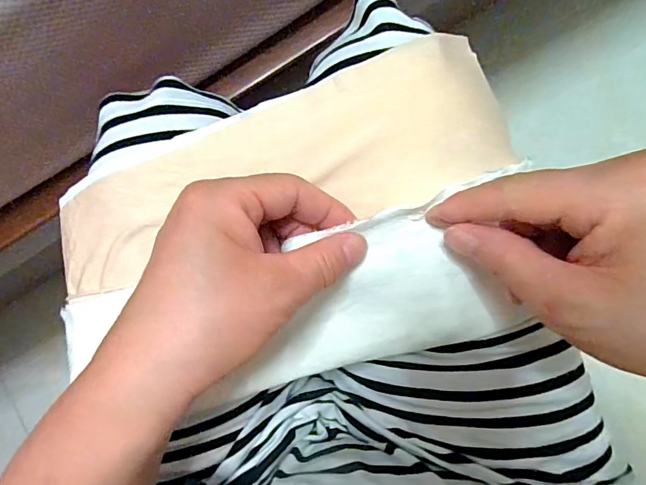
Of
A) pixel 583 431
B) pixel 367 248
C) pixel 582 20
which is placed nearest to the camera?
pixel 367 248

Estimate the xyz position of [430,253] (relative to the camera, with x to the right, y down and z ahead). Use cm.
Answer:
(5.5, 0.5, 22.9)

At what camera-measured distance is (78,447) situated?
0.499 ft

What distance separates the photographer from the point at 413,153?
0.738ft

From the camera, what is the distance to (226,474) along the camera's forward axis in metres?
0.258

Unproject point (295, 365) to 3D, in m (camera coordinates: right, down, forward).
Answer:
(-0.016, 0.070, 0.247)

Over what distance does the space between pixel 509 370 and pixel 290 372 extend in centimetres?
12.1

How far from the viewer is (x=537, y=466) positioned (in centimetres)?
24.8

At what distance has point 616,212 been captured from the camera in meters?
0.158

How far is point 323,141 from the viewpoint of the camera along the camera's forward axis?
0.230 metres

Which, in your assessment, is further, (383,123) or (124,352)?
(383,123)

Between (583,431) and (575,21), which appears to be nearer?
(583,431)

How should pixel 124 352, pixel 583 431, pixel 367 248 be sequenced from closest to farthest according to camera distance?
pixel 124 352
pixel 367 248
pixel 583 431

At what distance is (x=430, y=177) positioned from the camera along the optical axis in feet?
0.737

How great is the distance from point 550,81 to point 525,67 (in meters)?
0.062

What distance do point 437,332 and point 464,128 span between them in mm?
107

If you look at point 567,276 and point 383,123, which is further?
point 383,123

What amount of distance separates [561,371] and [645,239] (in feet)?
0.385

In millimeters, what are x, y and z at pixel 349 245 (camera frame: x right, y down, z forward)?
(12, 1, 211)

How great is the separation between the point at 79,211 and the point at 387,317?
19.4 centimetres

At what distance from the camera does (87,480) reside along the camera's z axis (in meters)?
0.153

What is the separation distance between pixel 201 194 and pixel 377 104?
0.341 feet

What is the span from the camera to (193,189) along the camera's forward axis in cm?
18.3
